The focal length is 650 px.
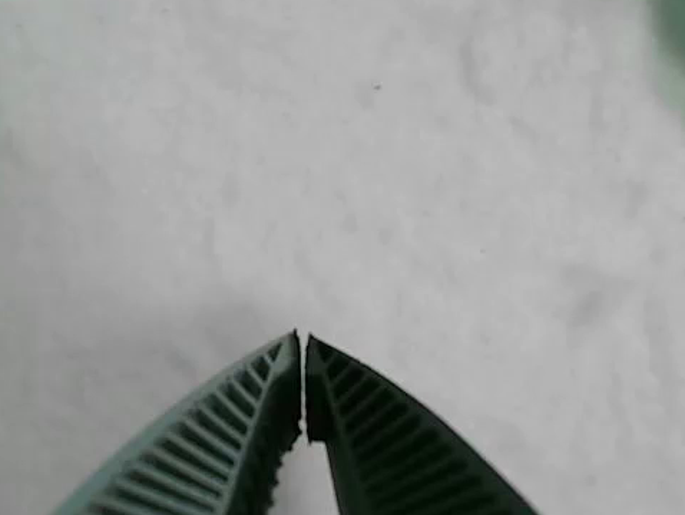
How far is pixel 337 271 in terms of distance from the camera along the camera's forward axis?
0.168m

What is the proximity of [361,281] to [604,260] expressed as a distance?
6.0 centimetres

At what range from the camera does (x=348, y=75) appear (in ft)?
0.566

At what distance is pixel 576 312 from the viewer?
6.31 inches

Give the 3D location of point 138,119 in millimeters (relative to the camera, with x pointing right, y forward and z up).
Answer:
(-56, 176, 38)

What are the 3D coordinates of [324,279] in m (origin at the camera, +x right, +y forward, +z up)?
(-0.005, 0.169, -0.006)

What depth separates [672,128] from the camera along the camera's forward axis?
0.160 metres

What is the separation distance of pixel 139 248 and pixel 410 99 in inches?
3.25

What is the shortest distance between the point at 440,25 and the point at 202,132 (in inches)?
2.77

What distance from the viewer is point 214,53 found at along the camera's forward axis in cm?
17.5

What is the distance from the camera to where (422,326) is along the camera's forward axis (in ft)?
0.539

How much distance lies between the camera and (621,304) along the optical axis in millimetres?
159

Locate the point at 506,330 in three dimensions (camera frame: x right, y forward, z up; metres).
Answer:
(0.041, 0.162, -0.018)

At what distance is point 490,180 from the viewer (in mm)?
166

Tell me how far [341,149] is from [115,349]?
0.264ft

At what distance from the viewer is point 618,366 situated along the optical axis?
0.158 meters

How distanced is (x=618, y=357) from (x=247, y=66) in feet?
0.396

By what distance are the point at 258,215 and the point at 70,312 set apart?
0.188ft
